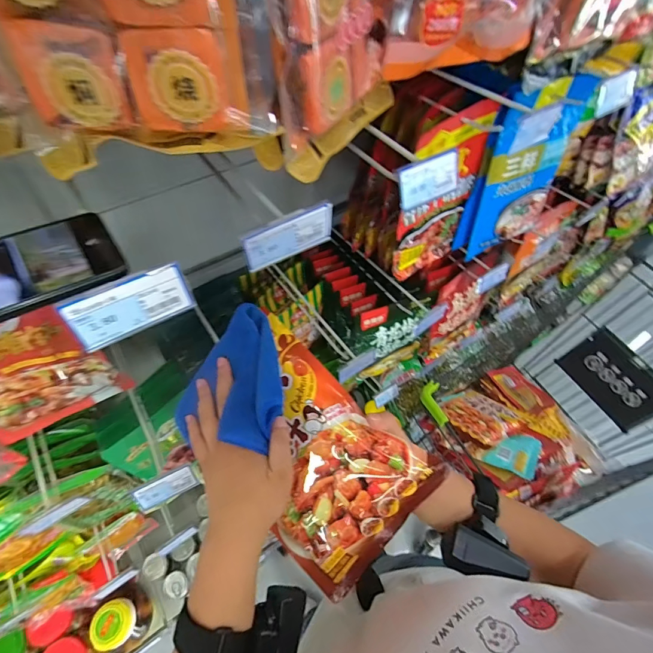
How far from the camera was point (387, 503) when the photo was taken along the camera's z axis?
12.91 inches

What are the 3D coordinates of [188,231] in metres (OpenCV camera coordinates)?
(-0.256, -0.176, 0.667)

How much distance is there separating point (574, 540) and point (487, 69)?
519mm

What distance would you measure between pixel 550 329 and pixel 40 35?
5.821ft

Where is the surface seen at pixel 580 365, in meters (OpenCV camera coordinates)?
(0.711, 0.109, 1.007)

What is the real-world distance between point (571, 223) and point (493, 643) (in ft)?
3.886

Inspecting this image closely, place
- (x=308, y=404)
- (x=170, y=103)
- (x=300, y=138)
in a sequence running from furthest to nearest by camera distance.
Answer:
(x=308, y=404), (x=300, y=138), (x=170, y=103)

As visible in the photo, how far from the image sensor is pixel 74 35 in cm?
20.3

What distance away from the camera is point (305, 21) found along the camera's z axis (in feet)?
0.781

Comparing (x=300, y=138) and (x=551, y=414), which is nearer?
(x=300, y=138)

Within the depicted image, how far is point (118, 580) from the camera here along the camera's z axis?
29.44 inches

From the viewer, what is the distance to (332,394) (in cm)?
35.0

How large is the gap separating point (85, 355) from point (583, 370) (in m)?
1.159

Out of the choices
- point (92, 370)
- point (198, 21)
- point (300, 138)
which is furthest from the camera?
point (92, 370)

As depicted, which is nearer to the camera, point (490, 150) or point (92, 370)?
point (92, 370)

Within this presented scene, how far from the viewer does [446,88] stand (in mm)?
489

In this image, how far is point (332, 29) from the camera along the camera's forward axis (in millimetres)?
255

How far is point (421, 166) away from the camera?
34.7cm

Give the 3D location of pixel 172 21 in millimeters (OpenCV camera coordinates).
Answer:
(-86, -170, 202)

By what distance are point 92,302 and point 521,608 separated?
0.332 metres

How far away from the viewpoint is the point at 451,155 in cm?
36.5

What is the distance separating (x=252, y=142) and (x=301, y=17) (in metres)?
0.083

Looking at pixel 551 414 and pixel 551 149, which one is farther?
pixel 551 414
